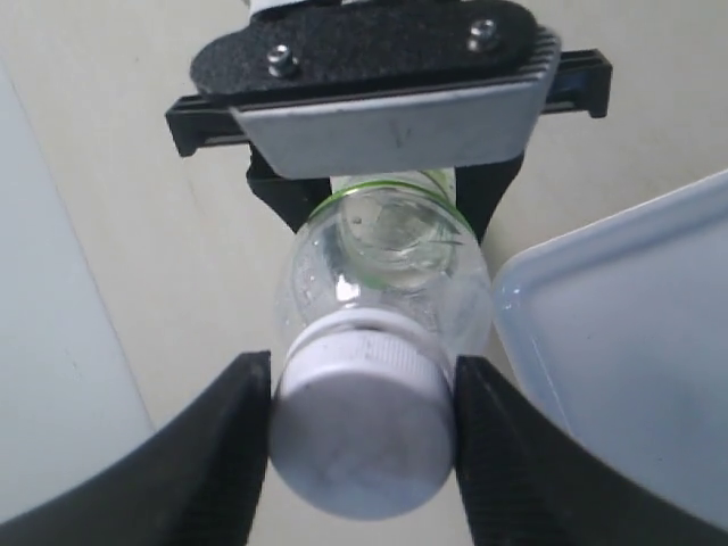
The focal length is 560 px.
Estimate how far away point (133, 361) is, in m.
0.470
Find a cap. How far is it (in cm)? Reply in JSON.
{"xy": [347, 403], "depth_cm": 9.4}
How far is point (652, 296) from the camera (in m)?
0.281
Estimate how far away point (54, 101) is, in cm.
49.7
